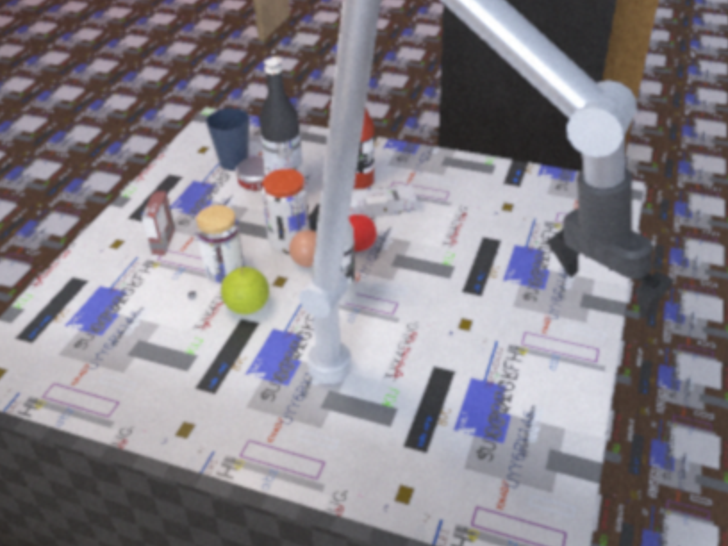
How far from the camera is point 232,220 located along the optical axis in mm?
1372

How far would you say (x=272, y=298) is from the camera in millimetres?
1412

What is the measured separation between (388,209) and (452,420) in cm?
50.4

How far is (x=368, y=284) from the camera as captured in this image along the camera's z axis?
1.432 m

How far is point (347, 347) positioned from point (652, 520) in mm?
995

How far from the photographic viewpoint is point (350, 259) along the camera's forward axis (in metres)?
1.345

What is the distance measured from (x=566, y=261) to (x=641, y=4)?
6.285ft

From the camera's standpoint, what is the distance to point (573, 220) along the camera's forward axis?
0.884 m

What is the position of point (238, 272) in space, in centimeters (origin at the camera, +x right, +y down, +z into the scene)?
(-21.1, -0.2, 135.2)

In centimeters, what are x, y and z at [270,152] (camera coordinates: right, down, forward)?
(-17.9, -23.1, 152.9)

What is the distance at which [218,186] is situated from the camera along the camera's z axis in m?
1.667

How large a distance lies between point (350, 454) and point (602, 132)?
624 mm

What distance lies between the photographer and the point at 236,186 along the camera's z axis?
1.666 meters

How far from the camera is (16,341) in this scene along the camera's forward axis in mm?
1352

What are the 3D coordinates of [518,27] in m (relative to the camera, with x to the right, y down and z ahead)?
(0.146, -0.233, 0.751)

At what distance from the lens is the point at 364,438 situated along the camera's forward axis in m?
1.188
